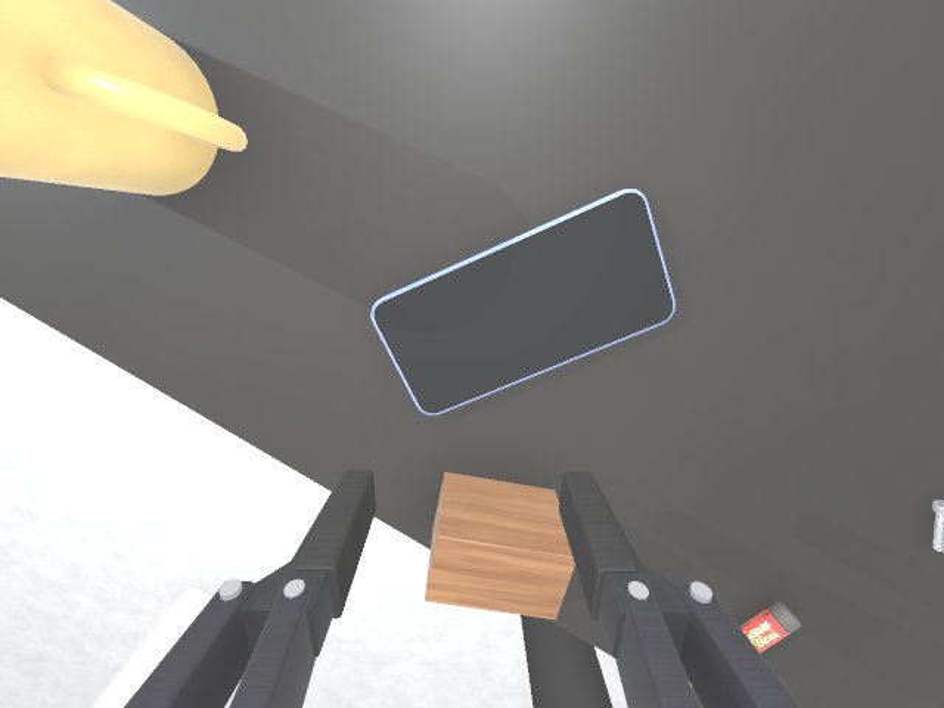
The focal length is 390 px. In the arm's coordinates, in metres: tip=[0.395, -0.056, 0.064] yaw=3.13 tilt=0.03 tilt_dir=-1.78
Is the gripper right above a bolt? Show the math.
Bolt: at (938, 525)
Spot straight below the gripper: (468, 393)
Offset right in the image: about 0.322 m
Offset up in the image: about -0.095 m
Image right, in the arm's axes = (cos(yaw), sin(yaw)) = (cos(3.13), sin(3.13)) = (-1.000, 0.012)
Image up, in the arm's axes = (-sin(yaw), cos(yaw)) = (-0.012, -1.000)
Move = offset right * image right + offset up * image up = 0.322 * (-1.000, 0.012) + (-0.095) * (-0.012, -1.000) = (-0.321, 0.099) m
New position = tip + move = (0.395, -0.056) + (-0.321, 0.099) = (0.074, 0.043) m
Distance to move = sqrt((-0.321)^2 + 0.099^2) = 0.336 m
Lined up (within 0.02 m)? 0.336 >= 0.02, so no
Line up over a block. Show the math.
Block: at (499, 547)
Spot straight below the gripper: (468, 393)
Offset right in the image: about 0.017 m
Offset up in the image: about -0.066 m
Image right, in the arm's axes = (cos(yaw), sin(yaw)) = (cos(3.13), sin(3.13)) = (-1.000, 0.012)
Image up, in the arm's axes = (-sin(yaw), cos(yaw)) = (-0.012, -1.000)
Move = offset right * image right + offset up * image up = 0.017 * (-1.000, 0.012) + (-0.066) * (-0.012, -1.000) = (-0.016, 0.066) m
New position = tip + move = (0.395, -0.056) + (-0.016, 0.066) = (0.379, 0.010) m
Distance to move = sqrt((-0.016)^2 + 0.066^2) = 0.068 m
Already lined up (within 0.02 m)? 0.068 >= 0.02, so no
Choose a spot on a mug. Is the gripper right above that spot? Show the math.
Mug: at (93, 133)
Spot straight below the gripper: (468, 393)
Offset right in the image: about -0.132 m
Offset up in the image: about 0.121 m
Image right, in the arm's axes = (cos(yaw), sin(yaw)) = (cos(3.13), sin(3.13)) = (-1.000, 0.012)
Image up, in the arm's axes = (-sin(yaw), cos(yaw)) = (-0.012, -1.000)
Move = offset right * image right + offset up * image up = -0.132 * (-1.000, 0.012) + 0.121 * (-0.012, -1.000) = (0.131, -0.123) m
New position = tip + move = (0.395, -0.056) + (0.131, -0.123) = (0.526, -0.179) m
Distance to move = sqrt(0.131^2 + (-0.123)^2) = 0.180 m
Lined up (within 0.02 m)? 0.180 >= 0.02, so no
